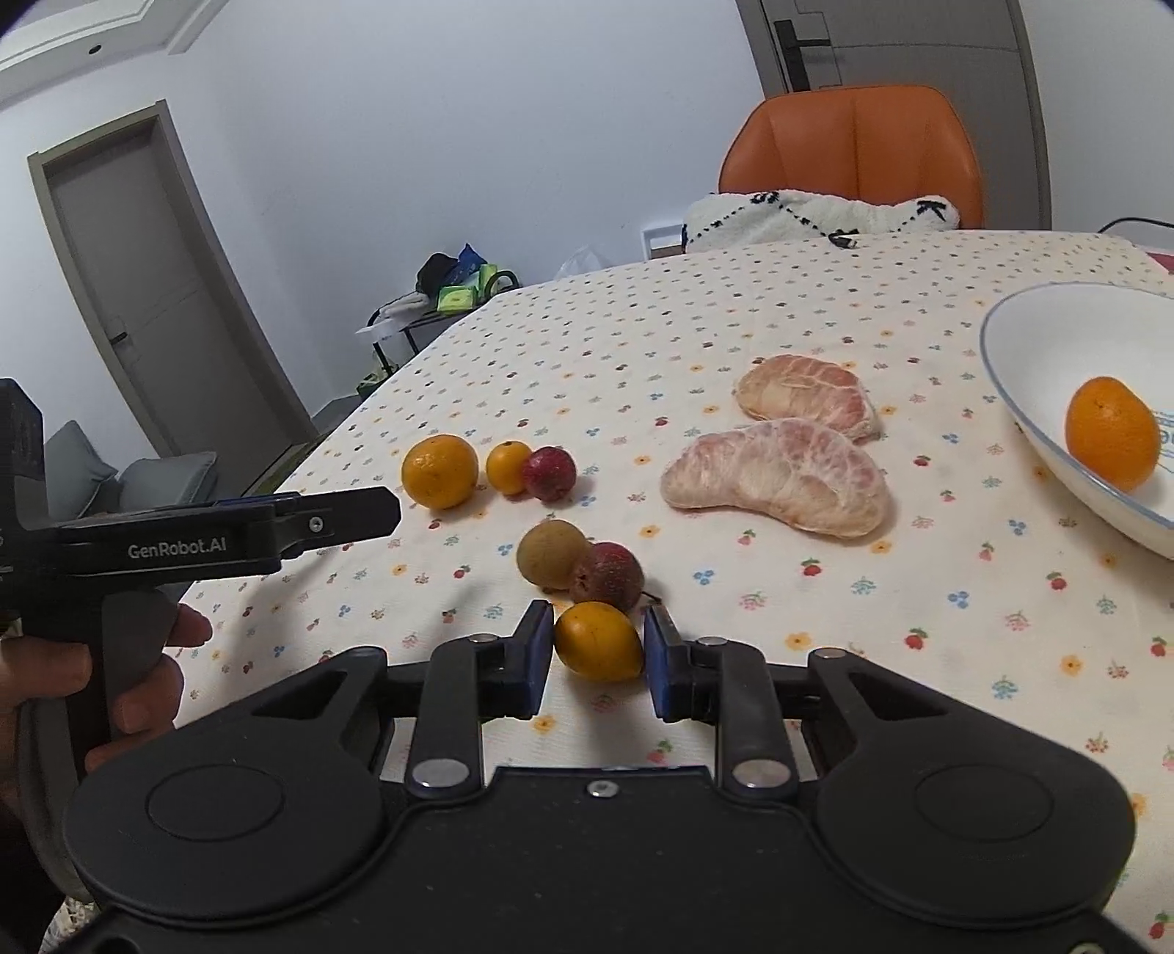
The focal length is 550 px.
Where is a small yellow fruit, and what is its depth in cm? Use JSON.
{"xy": [596, 643], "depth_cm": 12.7}
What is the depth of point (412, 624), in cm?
21.3
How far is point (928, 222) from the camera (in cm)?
62.2
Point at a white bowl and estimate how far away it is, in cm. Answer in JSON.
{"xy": [1045, 339], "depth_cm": 19.6}
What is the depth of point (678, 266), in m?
0.50
